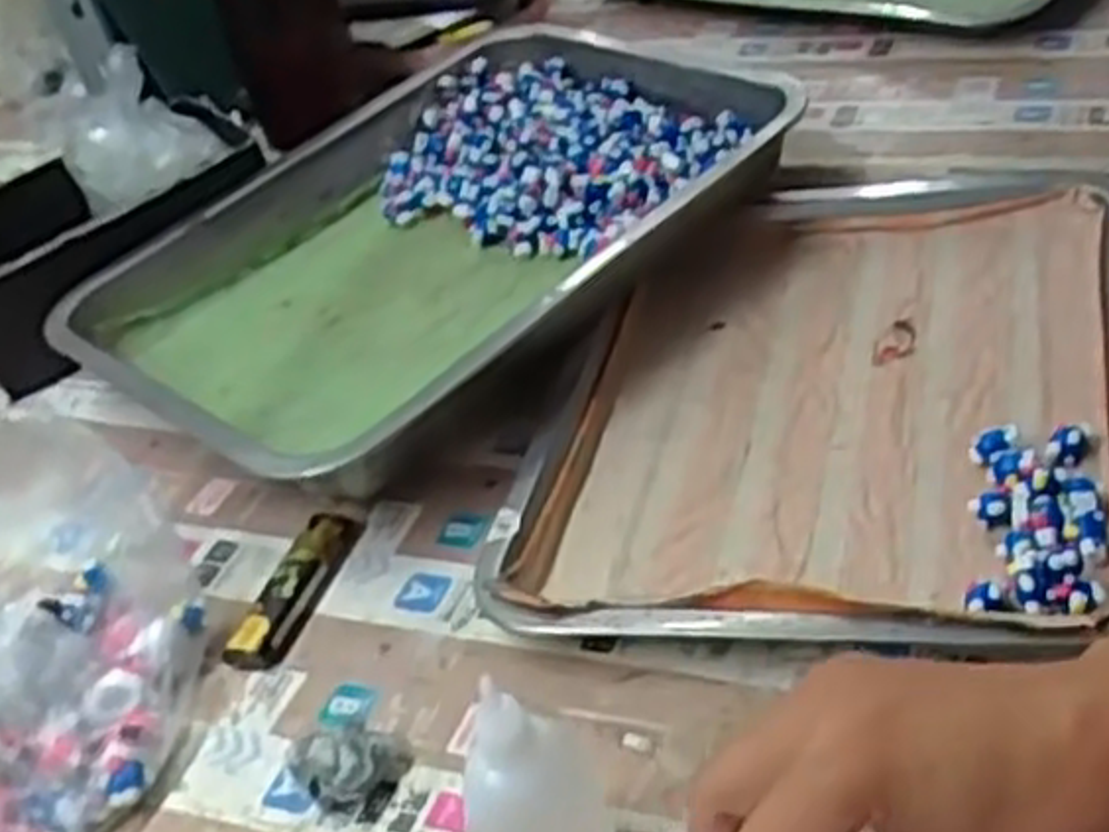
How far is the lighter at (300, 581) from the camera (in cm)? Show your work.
Endpoints: (344, 513), (240, 670)
True size ≈ 7.8 cm
Size in pixels = √((344 - 240)² + (670 - 513)²) = 188 px
Focal length ≈ 1350 px
Distance from the camera = focal length · true size / size in pixels = 1350 · 7.8 / 188 = 56.0 cm
